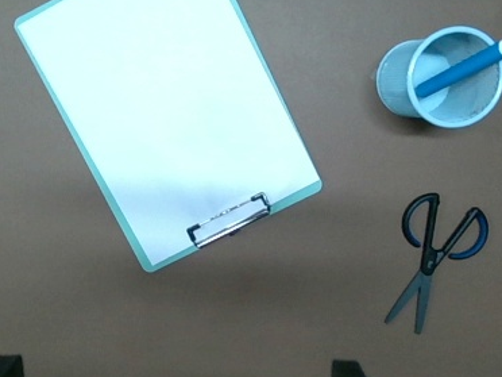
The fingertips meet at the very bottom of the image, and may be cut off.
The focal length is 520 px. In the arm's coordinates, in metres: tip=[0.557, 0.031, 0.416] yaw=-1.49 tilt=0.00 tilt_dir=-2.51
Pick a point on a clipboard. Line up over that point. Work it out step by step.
Clipboard: at (165, 97)
Spot straight below the gripper: (202, 192)
Error right in the picture ≈ -0.038 m
Error up in the picture ≈ 0.102 m
Picture right, in the arm's axes = (cos(yaw), sin(yaw)) = (cos(-1.49), sin(-1.49)) = (0.081, -0.997)
Picture up, in the arm's axes = (-sin(yaw), cos(yaw)) = (0.997, 0.081)
Move = error right × picture right + error up × picture up = -0.038 × (0.081, -0.997) + 0.102 × (0.997, 0.081) = (0.099, 0.046) m
Target = tip + move = (0.557, 0.031) + (0.099, 0.046) = (0.656, 0.077) m
Length of the move = √(0.099² + 0.046²) = 0.109 m
Lined up to begin with (within 0.02 m)? 0.109 ≥ 0.02, so no
